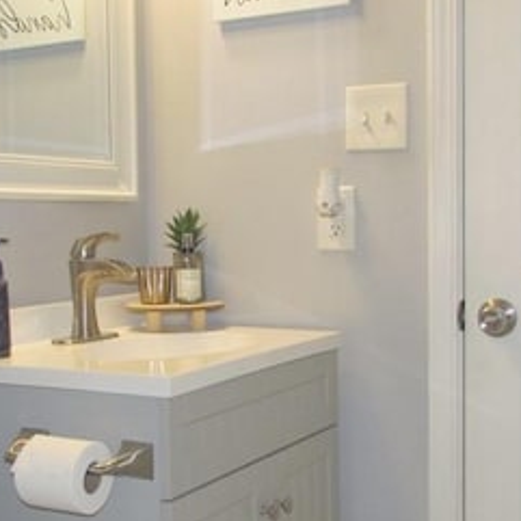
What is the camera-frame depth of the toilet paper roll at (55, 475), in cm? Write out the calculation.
Edges: (11, 477), (113, 477)
True size parallel to the image plane ≈ 14.6 cm
Size in pixels = 113 - 11 = 102 px
Focal length ≈ 930 px
Depth = focal length * true size / size in pixels = 930 * 14.6 / 102 = 133.1 cm
